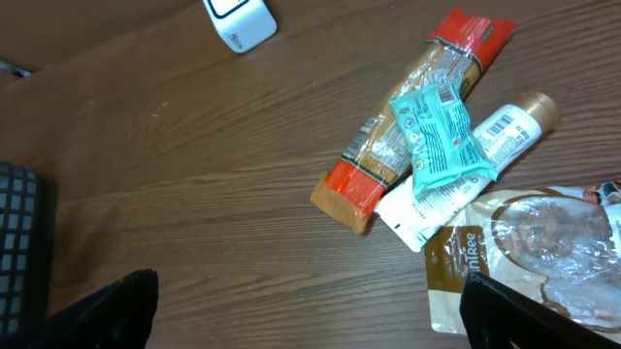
Q: From the camera, how far is the teal packet at pixel (449, 158) in cm? Use a full sentence.
A: The distance from the camera to the teal packet at pixel (449, 158) is 32.1 cm.
Q: Estimate the left/right move needed to align the gripper with the teal packet at pixel (449, 158). Answer in cm. Use a full sentence.
A: I need to move sideways to line up with the teal packet at pixel (449, 158), and the move is 14.4 cm right.
